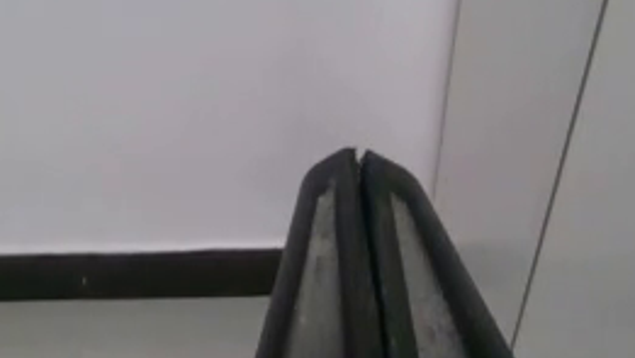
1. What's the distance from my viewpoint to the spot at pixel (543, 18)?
47.2 centimetres
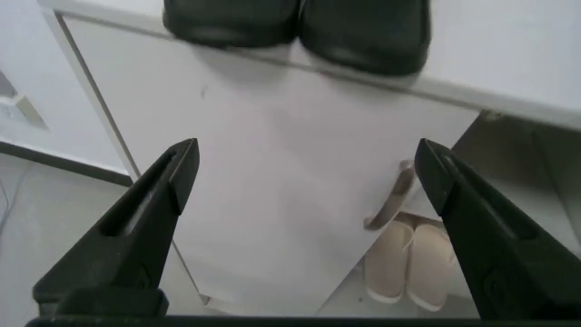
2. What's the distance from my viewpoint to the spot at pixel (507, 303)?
7.4 centimetres
